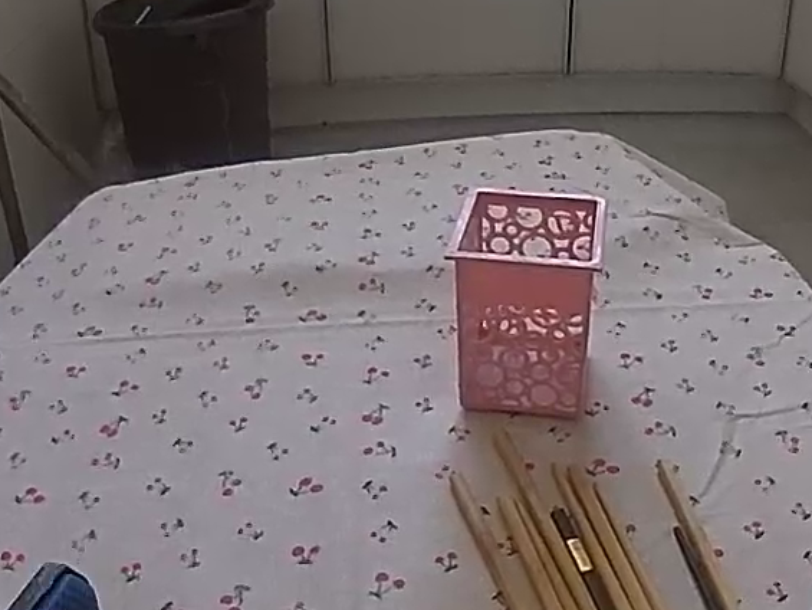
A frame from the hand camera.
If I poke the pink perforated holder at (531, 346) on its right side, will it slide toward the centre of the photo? yes
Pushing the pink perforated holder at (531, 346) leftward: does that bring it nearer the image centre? yes
